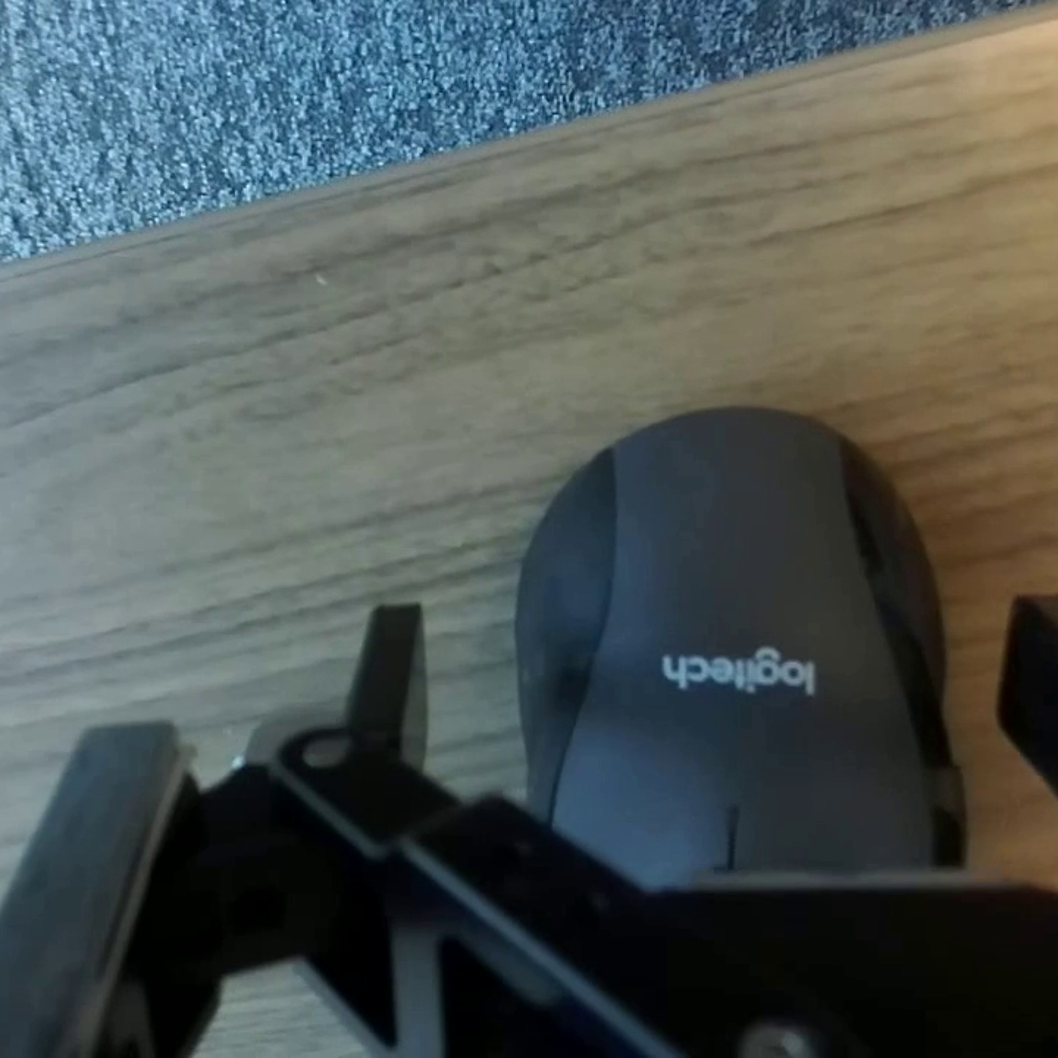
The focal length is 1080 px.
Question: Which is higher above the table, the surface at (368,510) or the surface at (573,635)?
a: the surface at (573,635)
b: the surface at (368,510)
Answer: a

